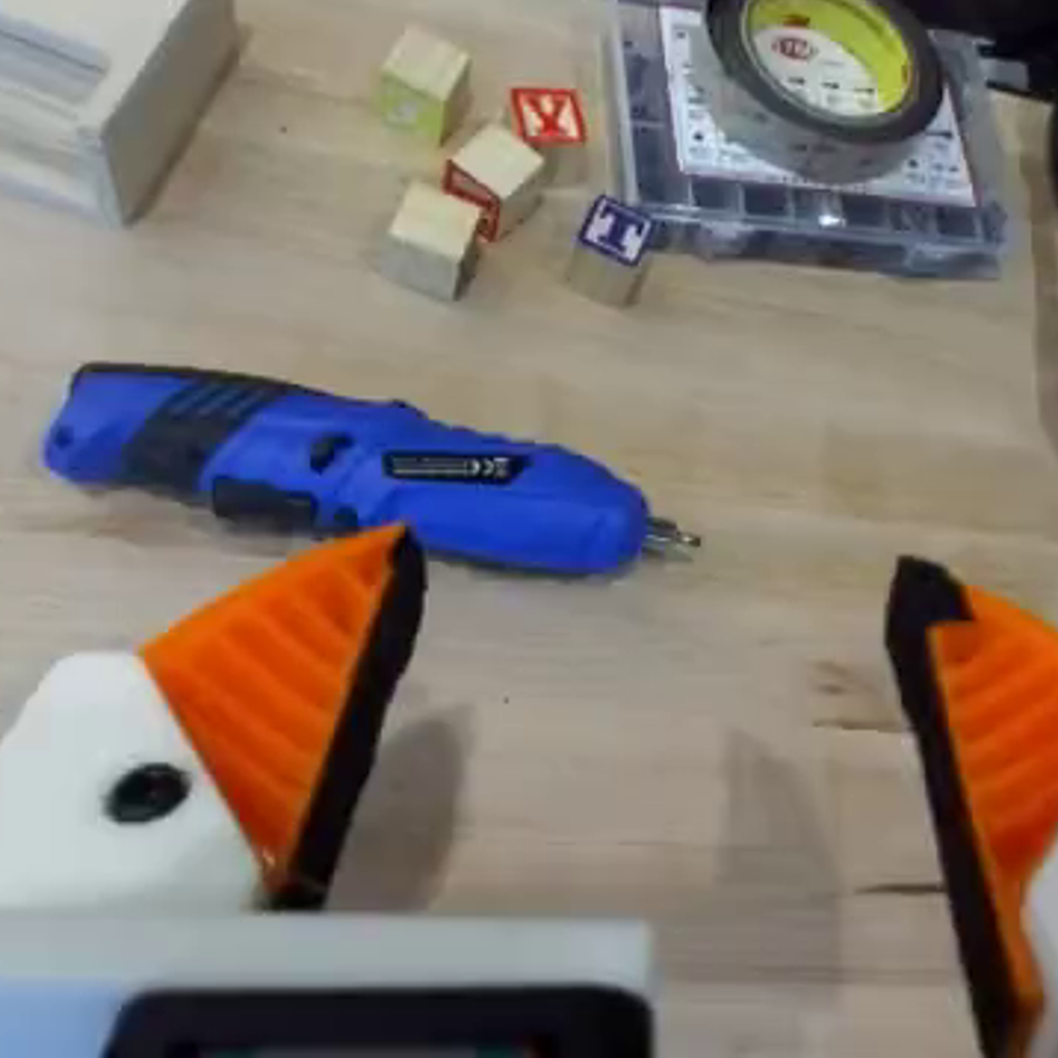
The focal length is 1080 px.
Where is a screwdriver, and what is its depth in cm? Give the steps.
Position in the image: (350, 471)
Edges: (55, 418), (673, 524)
Size in the image = √((673 − 55)² + (524 − 418)²) = 627 px
Actual size ≈ 22.0 cm
Depth = focal length × actual size ÷ size in the image = 1080 × 22.0 ÷ 627 = 37.9 cm
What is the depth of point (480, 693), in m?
0.387
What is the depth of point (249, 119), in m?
0.457
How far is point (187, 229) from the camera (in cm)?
42.9
